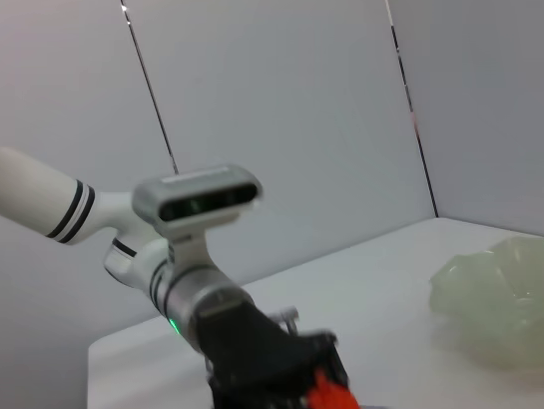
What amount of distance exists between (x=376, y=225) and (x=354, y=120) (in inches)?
7.02

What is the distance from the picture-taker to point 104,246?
2.932ft

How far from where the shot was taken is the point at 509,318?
564 mm

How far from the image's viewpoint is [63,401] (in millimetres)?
901

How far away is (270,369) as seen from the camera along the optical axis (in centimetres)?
39.6

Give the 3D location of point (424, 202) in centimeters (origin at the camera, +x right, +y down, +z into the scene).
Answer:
(25.8, -0.3, 102.2)

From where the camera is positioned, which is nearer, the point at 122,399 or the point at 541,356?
the point at 541,356

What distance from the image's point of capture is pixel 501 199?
33.33 inches

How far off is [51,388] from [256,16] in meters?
0.63

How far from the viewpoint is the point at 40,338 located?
884 mm

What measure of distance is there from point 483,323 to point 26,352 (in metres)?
0.66

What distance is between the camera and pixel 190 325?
45.5 cm

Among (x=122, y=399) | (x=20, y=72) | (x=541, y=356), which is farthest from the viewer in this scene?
(x=20, y=72)

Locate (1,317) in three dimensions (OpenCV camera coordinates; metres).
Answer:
(-0.382, 0.159, 0.866)

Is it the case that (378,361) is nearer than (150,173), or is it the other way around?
(378,361)

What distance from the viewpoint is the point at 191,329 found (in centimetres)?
45.4

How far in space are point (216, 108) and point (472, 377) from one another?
0.56m

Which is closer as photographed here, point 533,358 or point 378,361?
point 533,358

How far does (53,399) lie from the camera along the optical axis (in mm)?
897

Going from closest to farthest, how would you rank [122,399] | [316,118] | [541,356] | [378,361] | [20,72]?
[541,356] → [378,361] → [122,399] → [20,72] → [316,118]

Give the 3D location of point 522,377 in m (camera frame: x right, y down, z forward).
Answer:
(0.201, 0.138, 0.488)

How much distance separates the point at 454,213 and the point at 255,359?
2.143ft

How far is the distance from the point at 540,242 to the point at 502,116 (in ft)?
0.74
